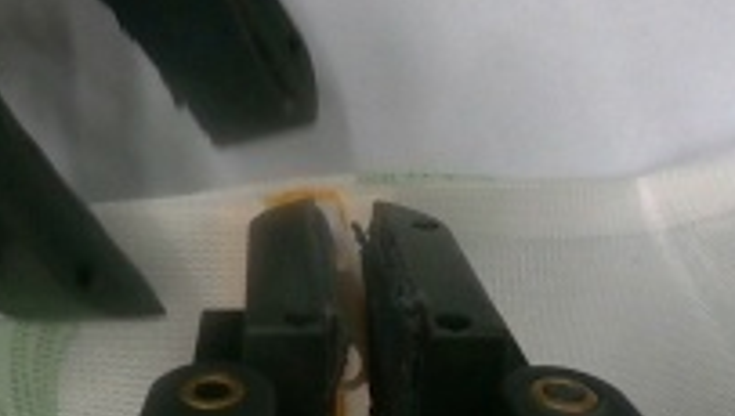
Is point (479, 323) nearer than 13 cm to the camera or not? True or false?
True.
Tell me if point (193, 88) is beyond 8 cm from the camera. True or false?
True.
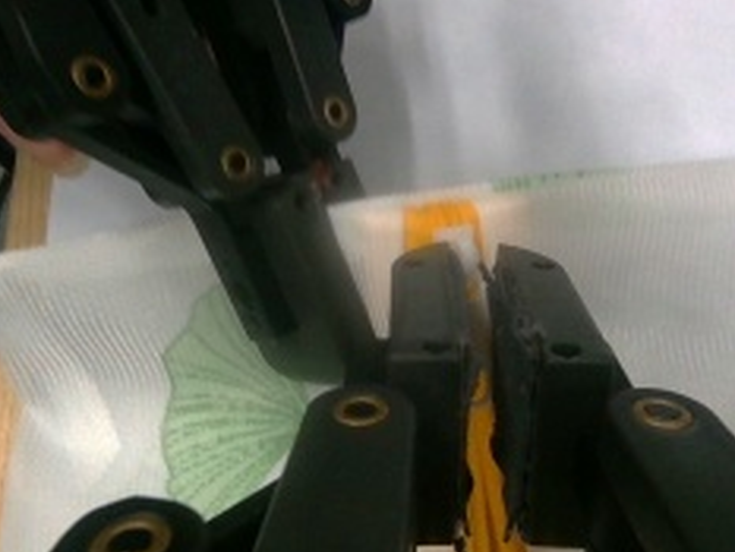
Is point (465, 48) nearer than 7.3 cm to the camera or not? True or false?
False.
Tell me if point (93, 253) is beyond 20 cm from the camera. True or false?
False.
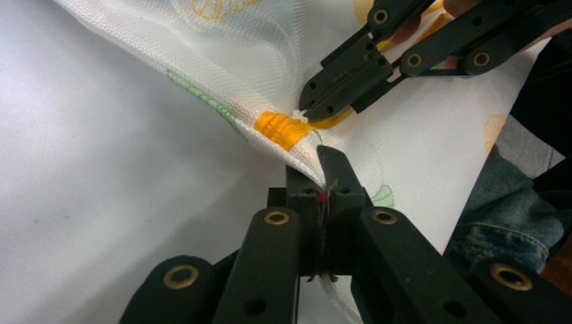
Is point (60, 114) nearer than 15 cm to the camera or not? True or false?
True.
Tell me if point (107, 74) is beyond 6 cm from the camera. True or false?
True.
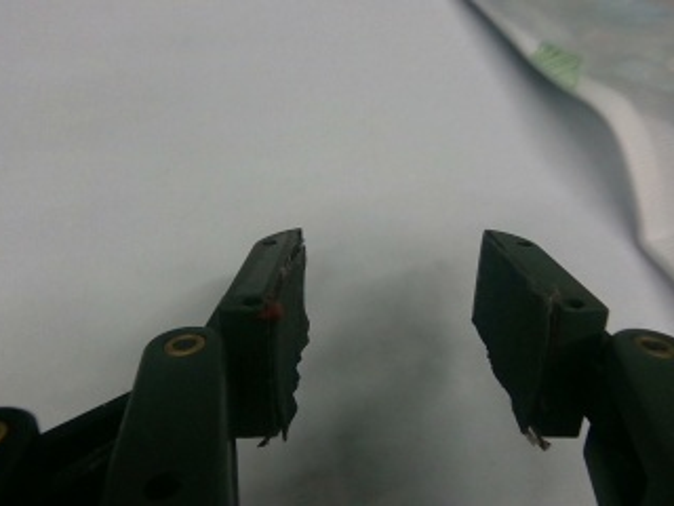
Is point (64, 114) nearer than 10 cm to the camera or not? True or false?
False.
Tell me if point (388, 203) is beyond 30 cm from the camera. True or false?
False.
